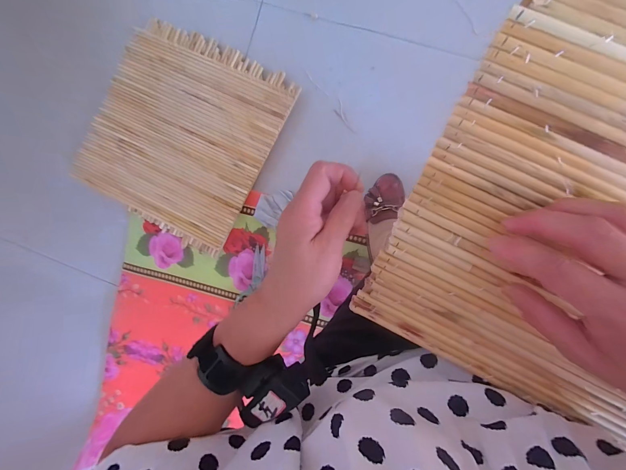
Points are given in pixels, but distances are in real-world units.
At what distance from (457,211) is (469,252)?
35 millimetres

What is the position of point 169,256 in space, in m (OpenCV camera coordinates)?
(-0.379, 0.056, 0.739)

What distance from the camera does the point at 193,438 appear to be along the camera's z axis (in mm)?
238

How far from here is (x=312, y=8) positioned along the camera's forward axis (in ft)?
2.20

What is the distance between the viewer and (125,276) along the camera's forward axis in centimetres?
73.5

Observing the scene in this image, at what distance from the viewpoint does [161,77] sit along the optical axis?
69.1 centimetres

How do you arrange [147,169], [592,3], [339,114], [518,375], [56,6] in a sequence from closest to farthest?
[592,3] < [518,375] < [339,114] < [147,169] < [56,6]

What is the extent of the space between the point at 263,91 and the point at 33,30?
1201 millimetres

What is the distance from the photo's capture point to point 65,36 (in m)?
1.20

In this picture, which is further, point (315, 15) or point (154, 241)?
point (154, 241)

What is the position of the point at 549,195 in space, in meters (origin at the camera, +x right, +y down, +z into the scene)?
(0.163, -0.027, 0.192)

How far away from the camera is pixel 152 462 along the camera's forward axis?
0.21m

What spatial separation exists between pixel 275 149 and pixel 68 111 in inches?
49.67

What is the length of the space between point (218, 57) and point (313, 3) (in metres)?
0.26

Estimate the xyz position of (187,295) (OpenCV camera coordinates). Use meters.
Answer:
(-0.329, 0.158, 0.730)

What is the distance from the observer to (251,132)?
25.87 inches

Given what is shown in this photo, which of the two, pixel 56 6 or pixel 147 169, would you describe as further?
pixel 56 6

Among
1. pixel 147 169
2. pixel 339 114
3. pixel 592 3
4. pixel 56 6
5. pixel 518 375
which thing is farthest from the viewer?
pixel 56 6

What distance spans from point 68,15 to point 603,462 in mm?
2022

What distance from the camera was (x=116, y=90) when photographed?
2.345 ft

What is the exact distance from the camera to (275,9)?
667mm

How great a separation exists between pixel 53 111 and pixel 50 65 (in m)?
0.21

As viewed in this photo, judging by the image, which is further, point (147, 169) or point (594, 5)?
point (147, 169)
